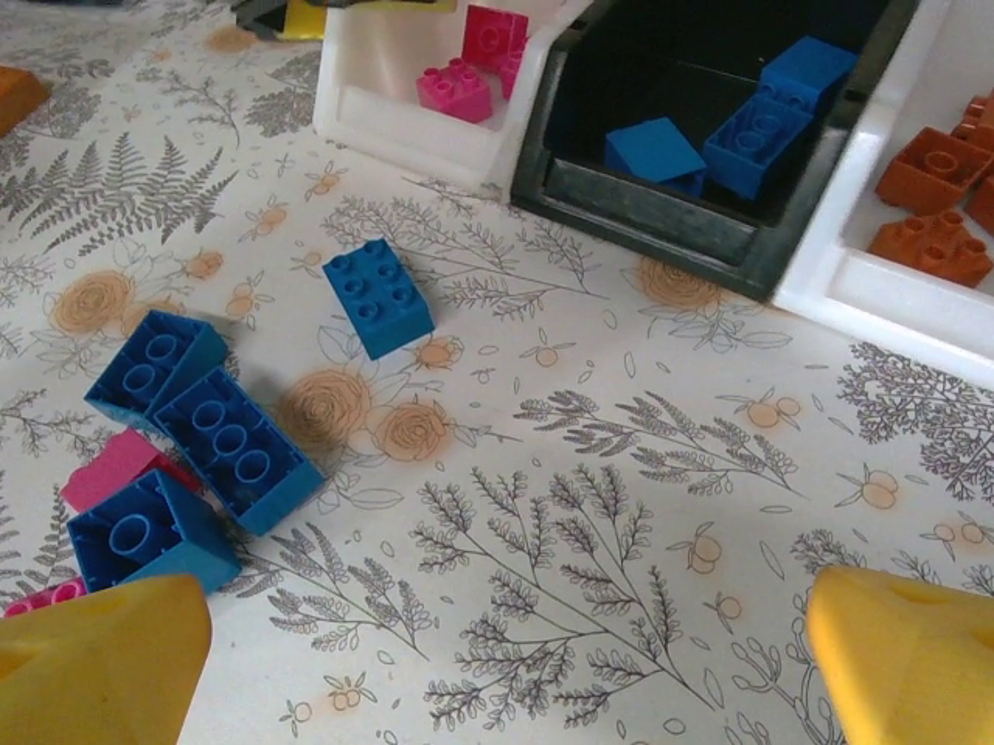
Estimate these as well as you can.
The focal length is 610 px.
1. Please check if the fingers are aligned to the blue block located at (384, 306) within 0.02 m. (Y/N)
N.
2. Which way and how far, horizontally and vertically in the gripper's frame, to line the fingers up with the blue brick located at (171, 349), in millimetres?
143 to the left, 30 down
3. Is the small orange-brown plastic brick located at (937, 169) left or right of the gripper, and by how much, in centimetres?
19.4 to the right
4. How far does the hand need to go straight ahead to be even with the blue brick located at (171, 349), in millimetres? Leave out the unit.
172
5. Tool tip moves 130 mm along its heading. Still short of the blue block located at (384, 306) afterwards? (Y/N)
Y.
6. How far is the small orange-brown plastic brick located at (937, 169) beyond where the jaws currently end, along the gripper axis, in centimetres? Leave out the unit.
20.8
